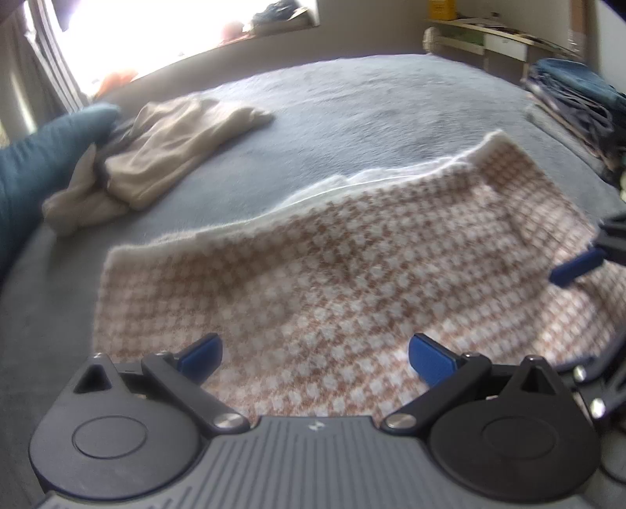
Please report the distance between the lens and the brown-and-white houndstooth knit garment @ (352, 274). roughly 20.8 centimetres
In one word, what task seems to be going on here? Folding
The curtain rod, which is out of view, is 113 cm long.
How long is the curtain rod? 113 cm
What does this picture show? A gripper with blue-tipped fingers is in front of a brown-and-white checked knit item spread on a grey bed, with a crumpled beige cloth, a teal cushion and a stack of folded clothes nearby.
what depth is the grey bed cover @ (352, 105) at roughly 54.2 centimetres
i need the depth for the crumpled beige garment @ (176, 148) roughly 46.1 centimetres
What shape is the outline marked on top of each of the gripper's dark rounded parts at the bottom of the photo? It is a circle.
